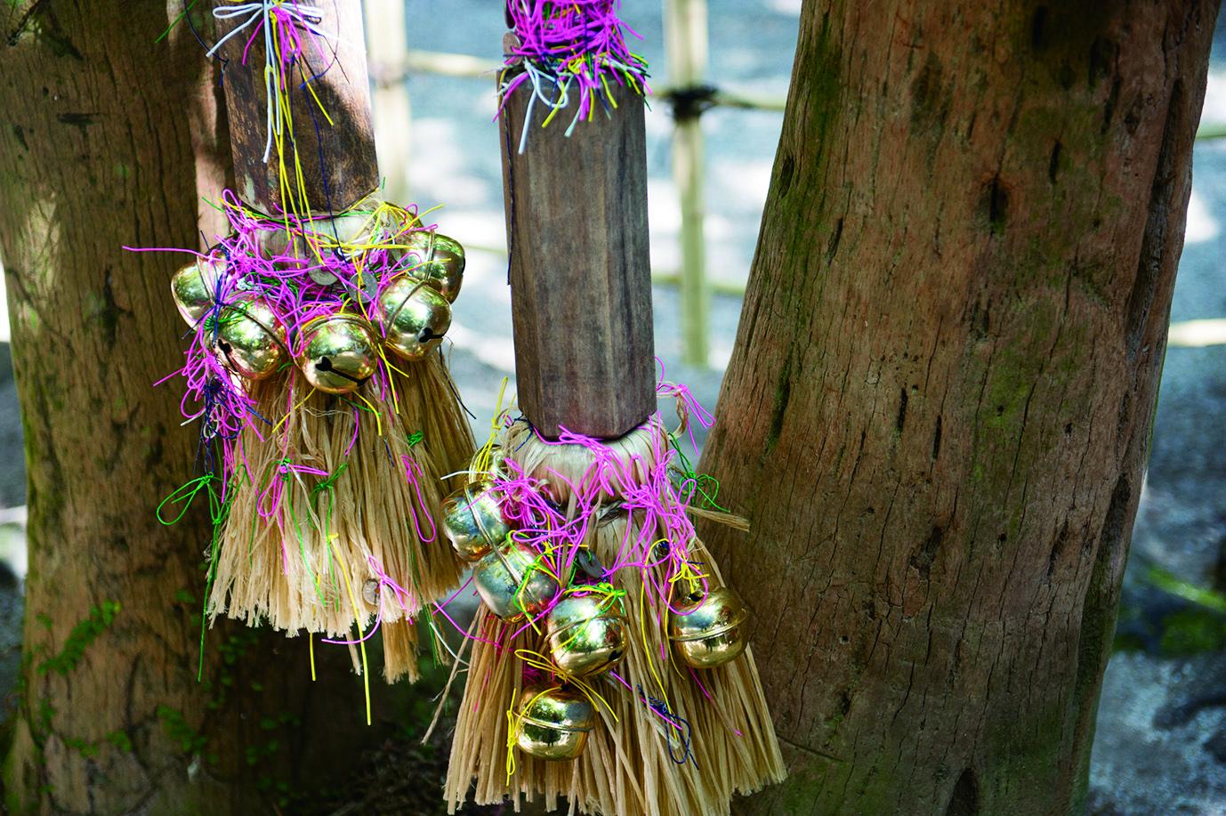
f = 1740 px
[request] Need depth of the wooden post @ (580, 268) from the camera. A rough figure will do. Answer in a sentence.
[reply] The distance from the camera to the wooden post @ (580, 268) is 1.3 m.
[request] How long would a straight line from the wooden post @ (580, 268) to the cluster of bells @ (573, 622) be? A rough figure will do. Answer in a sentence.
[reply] The real-world distance between the wooden post @ (580, 268) and the cluster of bells @ (573, 622) is approximately 0.3 m.
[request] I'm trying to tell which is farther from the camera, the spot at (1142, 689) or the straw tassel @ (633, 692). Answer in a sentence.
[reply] Of the spot at (1142, 689) and the straw tassel @ (633, 692), the more remote from the camera is the spot at (1142, 689).
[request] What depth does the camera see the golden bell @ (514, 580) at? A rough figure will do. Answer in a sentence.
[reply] The distance between the lens and the golden bell @ (514, 580) is 1.3 m.
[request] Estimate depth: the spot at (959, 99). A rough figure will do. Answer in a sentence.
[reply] The z-distance from the camera to the spot at (959, 99) is 1.3 m.
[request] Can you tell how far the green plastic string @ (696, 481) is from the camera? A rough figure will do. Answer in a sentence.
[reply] The depth of the green plastic string @ (696, 481) is 1.4 m.
